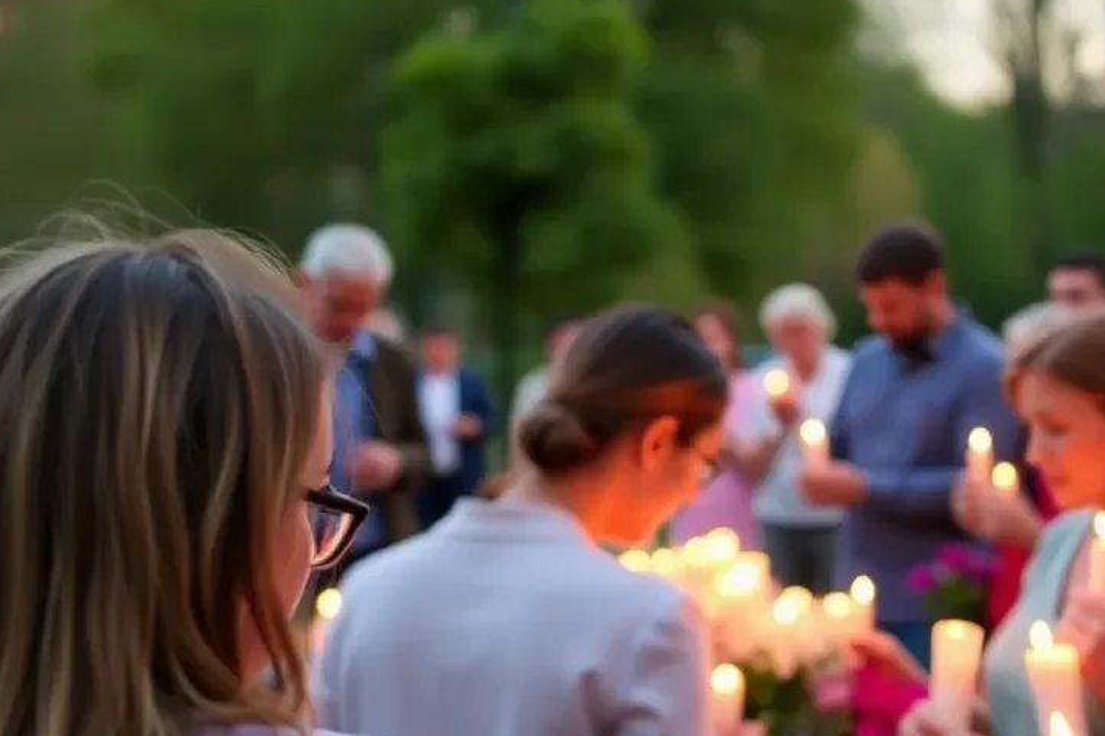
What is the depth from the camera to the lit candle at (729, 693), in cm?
356.2
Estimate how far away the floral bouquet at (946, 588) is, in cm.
548.8
